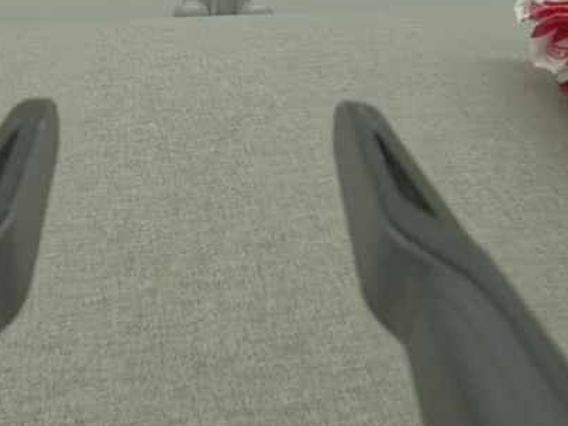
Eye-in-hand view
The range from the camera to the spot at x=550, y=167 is 31.8 cm.
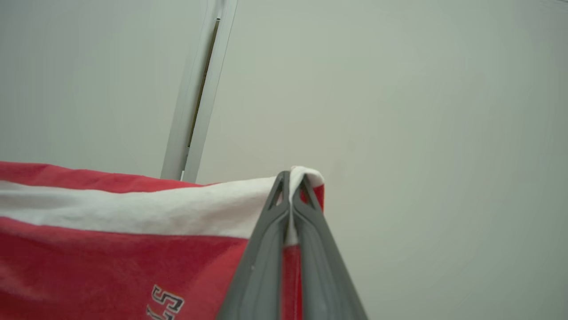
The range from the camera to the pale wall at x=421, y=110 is 45.7 cm.
